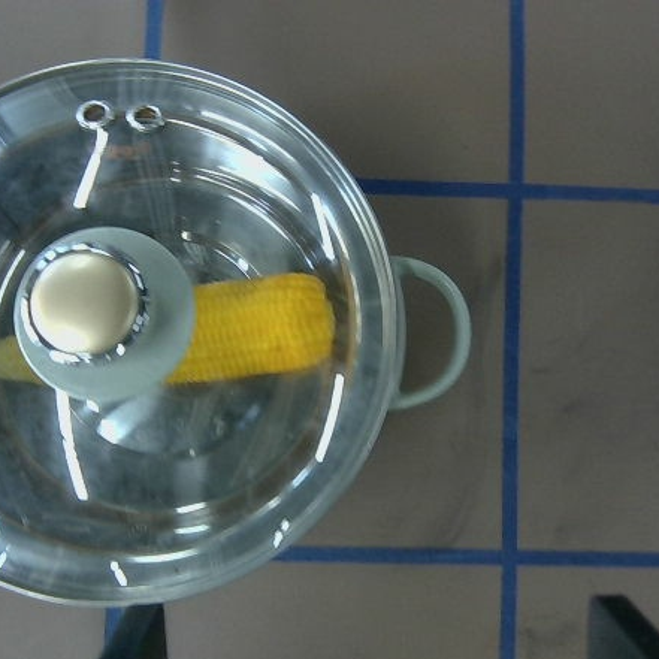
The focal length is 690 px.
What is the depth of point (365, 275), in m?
0.321
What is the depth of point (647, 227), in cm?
44.9
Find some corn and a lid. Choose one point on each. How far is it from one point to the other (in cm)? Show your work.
Corn: at (259, 328), depth ≈ 34.1 cm
Lid: at (118, 302), depth ≈ 24.9 cm
Gap across the image ≈ 4.2 cm
Depth gap = 34.1 - 24.9 = 9.2 cm
Distance = sqrt(gap across the image^2 + depth gap^2) = sqrt(4.2^2 + 9.2^2) = 10.1 cm
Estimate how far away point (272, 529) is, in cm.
31.2
